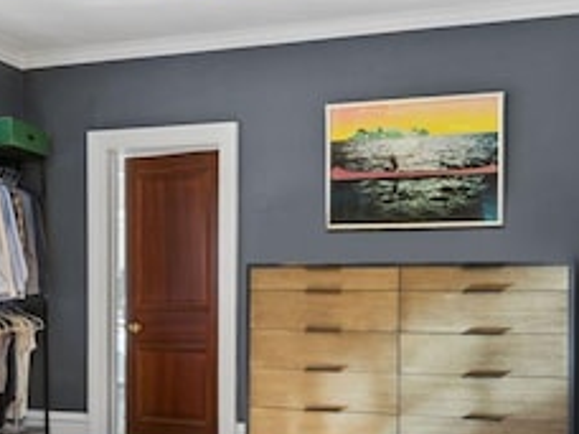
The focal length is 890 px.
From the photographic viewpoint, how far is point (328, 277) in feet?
16.1

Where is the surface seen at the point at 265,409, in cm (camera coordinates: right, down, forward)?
(-14, 110, 495)

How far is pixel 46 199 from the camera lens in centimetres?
586

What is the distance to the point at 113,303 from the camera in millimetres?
5786

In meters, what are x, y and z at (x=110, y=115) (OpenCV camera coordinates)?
(-1.18, -0.66, 5.80)

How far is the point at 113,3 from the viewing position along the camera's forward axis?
4.98 meters

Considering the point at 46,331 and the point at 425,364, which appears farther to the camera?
the point at 46,331

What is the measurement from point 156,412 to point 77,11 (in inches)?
102

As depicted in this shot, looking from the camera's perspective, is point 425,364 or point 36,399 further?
point 36,399

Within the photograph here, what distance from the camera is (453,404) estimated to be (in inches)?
184

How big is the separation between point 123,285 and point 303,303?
1548 millimetres

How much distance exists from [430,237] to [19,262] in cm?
249

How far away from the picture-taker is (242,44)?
18.3 ft

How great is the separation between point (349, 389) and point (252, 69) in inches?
81.4

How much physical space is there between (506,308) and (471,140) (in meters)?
1.04

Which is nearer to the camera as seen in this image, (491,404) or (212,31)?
(491,404)

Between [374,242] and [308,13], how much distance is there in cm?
137

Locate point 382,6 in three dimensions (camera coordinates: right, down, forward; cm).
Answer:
(49, -115, 517)

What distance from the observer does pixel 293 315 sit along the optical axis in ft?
16.2

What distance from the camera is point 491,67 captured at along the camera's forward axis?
5230 millimetres

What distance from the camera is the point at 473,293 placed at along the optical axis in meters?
4.71
